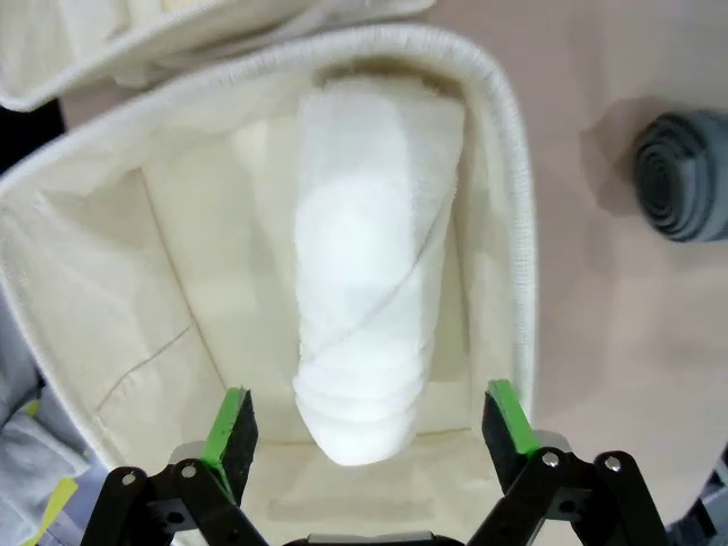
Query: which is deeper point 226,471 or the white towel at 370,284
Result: The white towel at 370,284.
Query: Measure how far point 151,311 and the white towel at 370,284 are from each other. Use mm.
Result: 148 mm.
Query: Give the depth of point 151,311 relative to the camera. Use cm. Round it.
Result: 24 cm.
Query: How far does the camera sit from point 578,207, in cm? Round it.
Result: 24 cm.
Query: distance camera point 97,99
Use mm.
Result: 228 mm.
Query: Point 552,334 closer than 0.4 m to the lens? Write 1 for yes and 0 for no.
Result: 1
